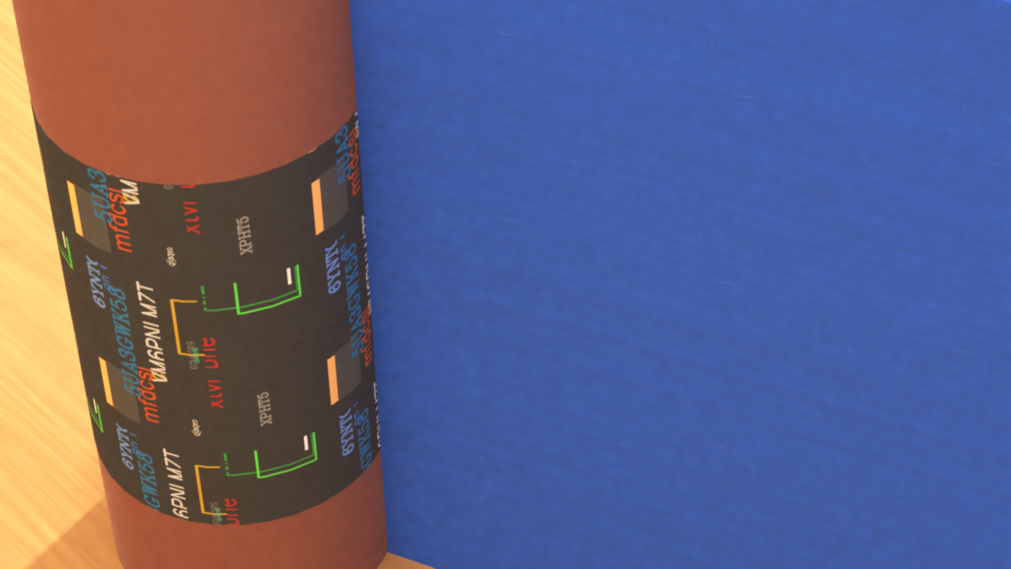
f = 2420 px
I need the actual distance from point <357, 462> to point <196, 13>, not the on-screen one.
15.0 centimeters
distance from camera to point <348, 428>?
58.7 centimeters
Point <651, 404> is less than 40 centimeters from camera, true? Answer yes or no.
No
dist point <628, 341> to point <348, 428>?
8.1 centimeters
